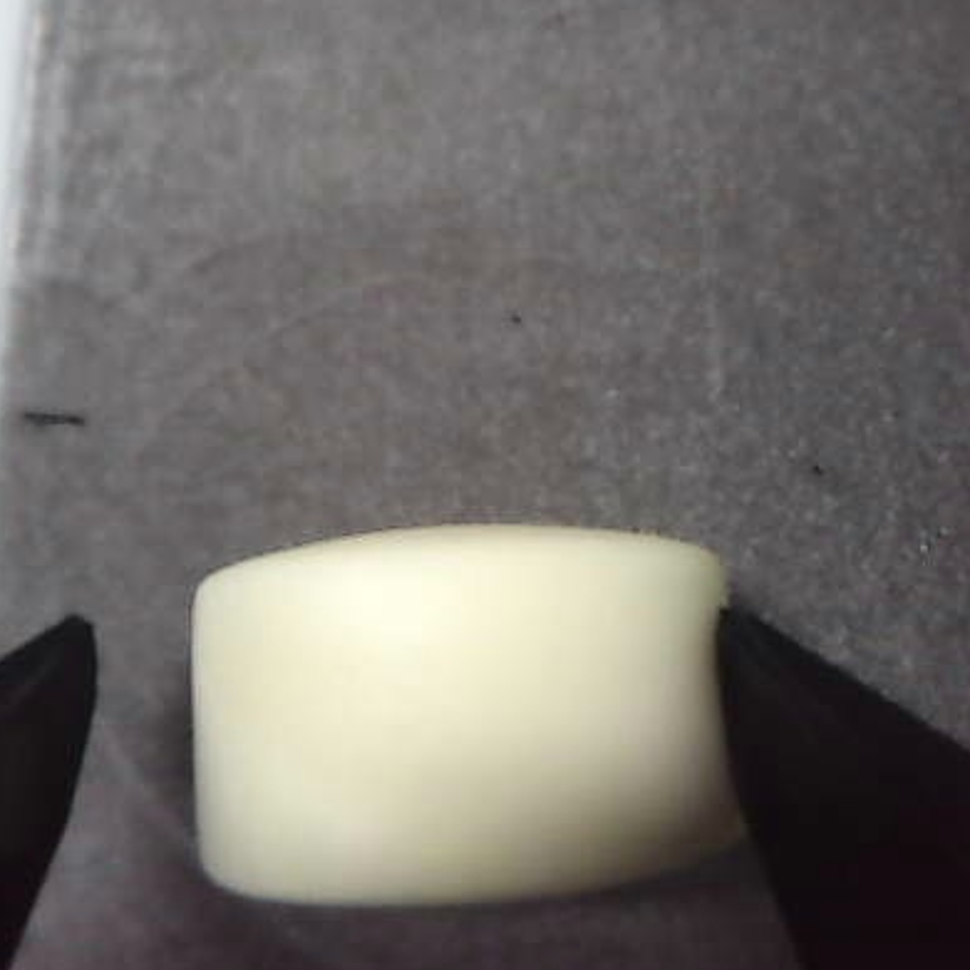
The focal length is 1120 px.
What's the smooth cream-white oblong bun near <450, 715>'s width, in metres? ~0.034 m
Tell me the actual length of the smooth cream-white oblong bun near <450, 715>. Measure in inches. ~2.1 in
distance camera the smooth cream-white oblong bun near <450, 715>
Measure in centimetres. ~10.2 cm
